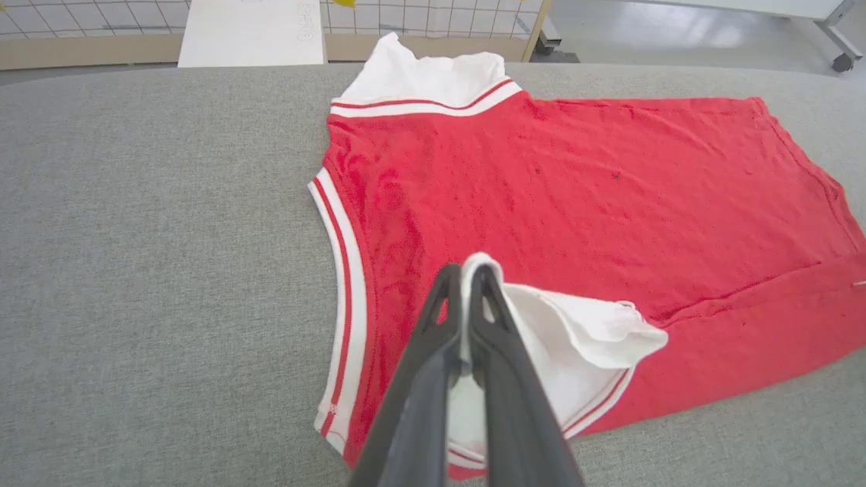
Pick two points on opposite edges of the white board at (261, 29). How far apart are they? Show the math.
Physical size ≈ 22.3 cm
Opposite edges: (185, 31), (322, 29)
Size in the image = √((322 − 185)² + (31 − 29)²) = 137 px
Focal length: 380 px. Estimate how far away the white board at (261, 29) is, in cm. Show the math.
Depth = focal length × physical size / size in the image = 380 × 22.3 / 137 = 61.9 cm
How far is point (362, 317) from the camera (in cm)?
21.0
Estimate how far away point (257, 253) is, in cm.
21.9
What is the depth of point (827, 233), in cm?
30.3
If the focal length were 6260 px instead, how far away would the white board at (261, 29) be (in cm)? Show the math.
Depth = focal length × physical size / size in the image = 6260 × 22.3 / 137 = 1019.0 cm
